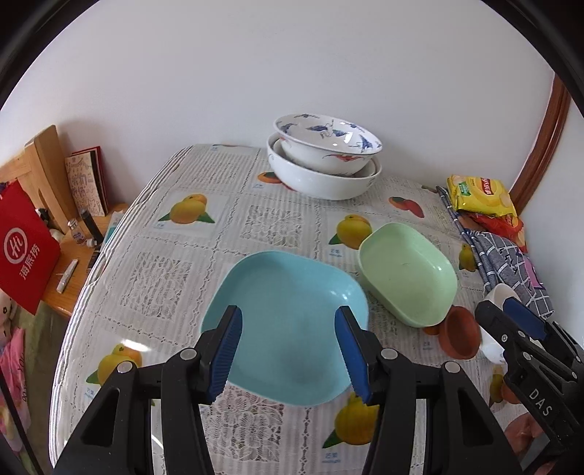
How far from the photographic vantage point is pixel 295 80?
0.34m

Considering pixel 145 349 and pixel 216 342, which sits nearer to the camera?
pixel 216 342

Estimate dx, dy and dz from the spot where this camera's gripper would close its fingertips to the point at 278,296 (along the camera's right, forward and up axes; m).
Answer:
(-0.011, 0.104, -0.009)

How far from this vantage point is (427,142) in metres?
0.41

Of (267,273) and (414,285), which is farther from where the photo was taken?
(414,285)

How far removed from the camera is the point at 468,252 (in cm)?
33.2

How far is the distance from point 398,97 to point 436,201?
9.98 inches

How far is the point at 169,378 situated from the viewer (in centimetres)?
5.8

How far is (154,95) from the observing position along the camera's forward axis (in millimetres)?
346

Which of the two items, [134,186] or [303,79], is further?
[134,186]

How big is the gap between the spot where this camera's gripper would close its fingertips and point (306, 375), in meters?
0.10

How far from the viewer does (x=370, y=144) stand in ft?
1.13

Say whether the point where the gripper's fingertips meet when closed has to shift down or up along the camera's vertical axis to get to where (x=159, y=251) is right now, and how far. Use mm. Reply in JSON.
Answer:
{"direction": "up", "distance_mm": 39}

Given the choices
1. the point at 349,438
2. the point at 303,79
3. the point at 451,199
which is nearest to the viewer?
the point at 349,438

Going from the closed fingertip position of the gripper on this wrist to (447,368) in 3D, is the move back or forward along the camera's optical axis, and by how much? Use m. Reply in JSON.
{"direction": "back", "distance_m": 0.070}

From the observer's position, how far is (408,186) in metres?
0.45

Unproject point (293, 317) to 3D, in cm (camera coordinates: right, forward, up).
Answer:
(0.5, 22.3, -6.4)

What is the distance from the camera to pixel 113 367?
15.8 cm

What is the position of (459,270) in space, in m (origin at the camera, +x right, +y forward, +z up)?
(0.297, 0.307, -0.028)

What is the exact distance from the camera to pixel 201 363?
6.9 cm

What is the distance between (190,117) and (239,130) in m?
0.12

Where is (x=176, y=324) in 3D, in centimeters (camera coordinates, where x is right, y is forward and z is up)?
(-11.6, 20.5, -7.2)

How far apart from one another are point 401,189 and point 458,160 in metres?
0.22

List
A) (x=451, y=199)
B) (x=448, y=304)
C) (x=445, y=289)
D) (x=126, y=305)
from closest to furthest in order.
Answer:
(x=126, y=305), (x=448, y=304), (x=445, y=289), (x=451, y=199)

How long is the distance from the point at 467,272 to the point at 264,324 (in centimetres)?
35.7

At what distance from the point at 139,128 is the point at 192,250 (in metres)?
0.42

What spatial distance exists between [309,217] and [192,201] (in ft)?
0.59
